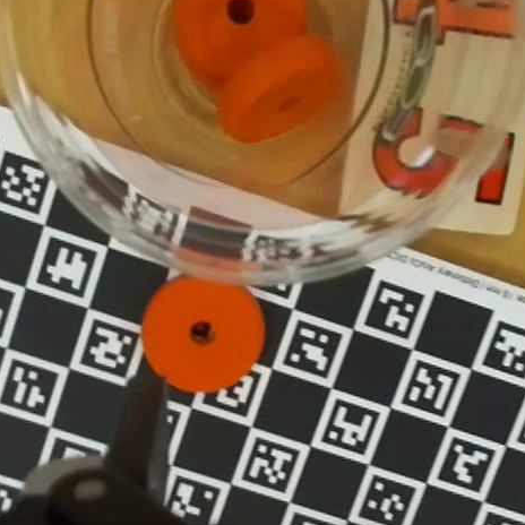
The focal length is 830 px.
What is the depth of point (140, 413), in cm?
13.8
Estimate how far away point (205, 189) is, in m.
0.249
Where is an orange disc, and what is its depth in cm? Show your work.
Location: (205, 316)
Edge pixels: (142, 325), (262, 349)
Apparent size = √((262 - 142)² + (349 - 325)²) = 122 px
True size ≈ 3.6 cm
Depth = focal length × true size / apparent size = 830 × 3.6 / 122 = 24.5 cm
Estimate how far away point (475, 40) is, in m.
0.236
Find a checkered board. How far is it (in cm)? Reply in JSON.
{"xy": [406, 437], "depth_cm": 26.4}
